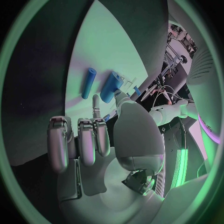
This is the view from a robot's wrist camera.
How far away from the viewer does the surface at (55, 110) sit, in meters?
0.104 m
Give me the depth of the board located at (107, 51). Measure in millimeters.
86 mm
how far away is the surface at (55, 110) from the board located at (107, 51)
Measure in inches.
5.4 in
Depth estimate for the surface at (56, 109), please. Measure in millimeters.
105 mm
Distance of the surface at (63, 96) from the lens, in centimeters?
9.9 cm
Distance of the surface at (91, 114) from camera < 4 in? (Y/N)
N
